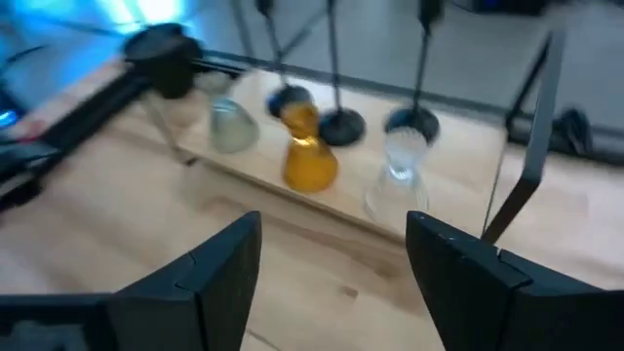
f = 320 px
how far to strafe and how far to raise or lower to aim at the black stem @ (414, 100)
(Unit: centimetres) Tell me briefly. Roughly 12.3 cm to the right and 0.2 cm up.
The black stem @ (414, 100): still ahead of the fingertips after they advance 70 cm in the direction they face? nope
